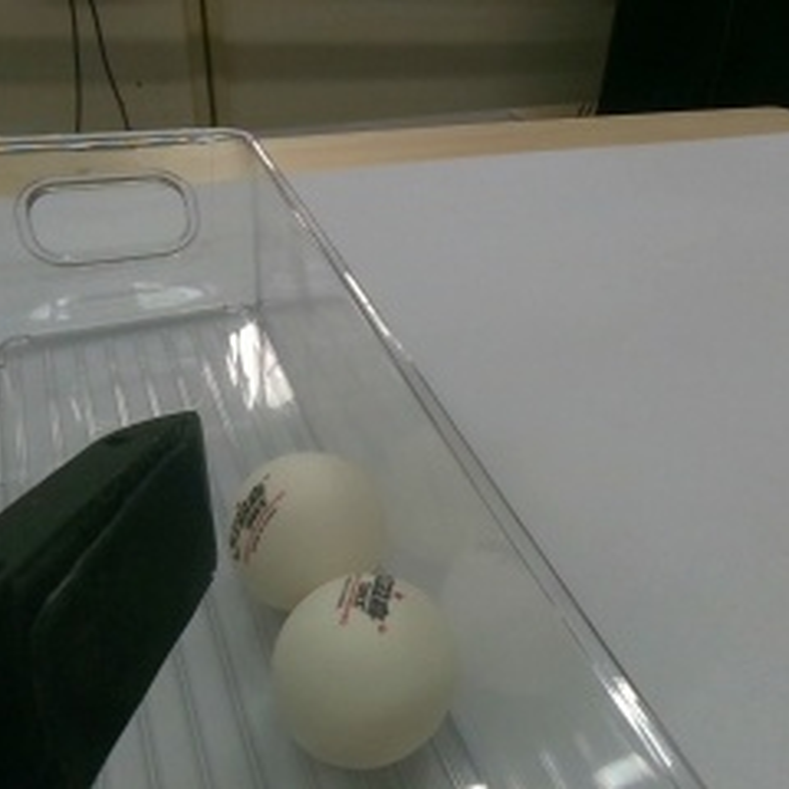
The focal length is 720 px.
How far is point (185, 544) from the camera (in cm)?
8.1
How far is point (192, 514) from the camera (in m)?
0.082
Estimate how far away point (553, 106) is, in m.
1.780
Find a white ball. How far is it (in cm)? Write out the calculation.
Location: (363, 649)
Edges: (274, 672), (455, 672)
Size in the image = 455 - 274 = 181 px
Real size ≈ 3.8 cm
Depth = focal length * real size / size in the image = 720 * 3.8 / 181 = 15.1 cm
